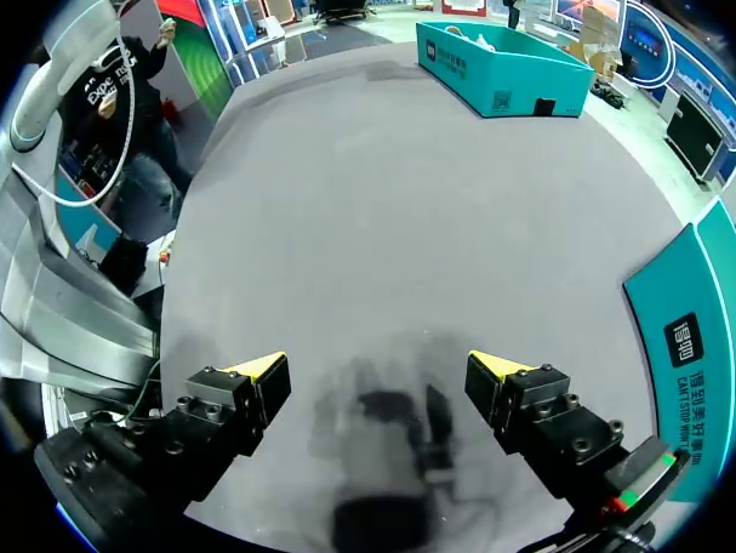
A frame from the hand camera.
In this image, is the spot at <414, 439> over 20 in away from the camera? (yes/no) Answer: no
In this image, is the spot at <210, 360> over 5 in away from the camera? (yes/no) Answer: yes
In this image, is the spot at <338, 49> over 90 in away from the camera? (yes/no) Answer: yes
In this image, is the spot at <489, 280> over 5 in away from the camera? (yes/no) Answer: yes
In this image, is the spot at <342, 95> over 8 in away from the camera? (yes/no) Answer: yes
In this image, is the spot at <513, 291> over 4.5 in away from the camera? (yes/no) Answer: yes
